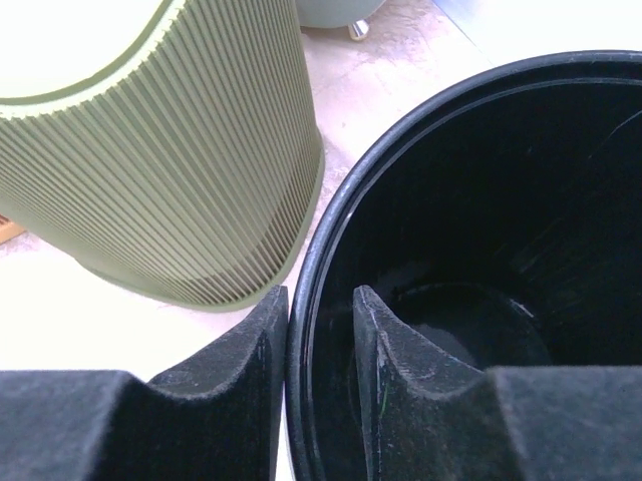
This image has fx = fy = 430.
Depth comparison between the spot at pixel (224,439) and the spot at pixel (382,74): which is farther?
spot at pixel (382,74)
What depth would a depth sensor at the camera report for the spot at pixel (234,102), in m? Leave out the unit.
0.220
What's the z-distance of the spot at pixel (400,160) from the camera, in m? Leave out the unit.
0.155
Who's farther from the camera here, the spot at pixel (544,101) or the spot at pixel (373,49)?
spot at pixel (373,49)
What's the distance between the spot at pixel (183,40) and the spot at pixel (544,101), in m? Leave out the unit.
0.138
